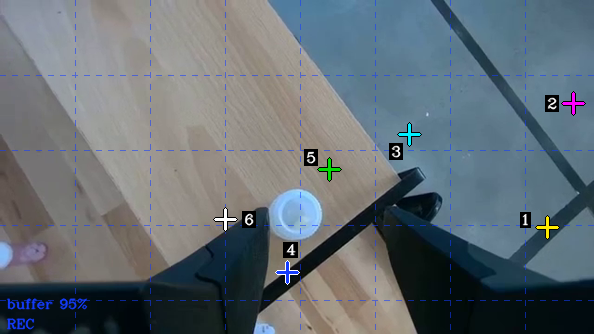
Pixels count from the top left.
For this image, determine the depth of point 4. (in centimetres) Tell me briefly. Seen from the camera, point 4 lies at a depth of 20.8 cm.
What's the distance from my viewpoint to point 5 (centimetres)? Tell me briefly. The distance from the camera to point 5 is 26.2 cm.
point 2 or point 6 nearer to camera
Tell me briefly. Between point 2 and point 6, the one closer to the camera is point 6.
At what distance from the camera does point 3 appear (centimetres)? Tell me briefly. From the lens, point 3 is about 142.6 cm away.
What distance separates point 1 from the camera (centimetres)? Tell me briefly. The depth of point 1 is 145.7 cm.
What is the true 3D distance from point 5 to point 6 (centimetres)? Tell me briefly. Point 5 and point 6 sit about 9.6 cm from each other.
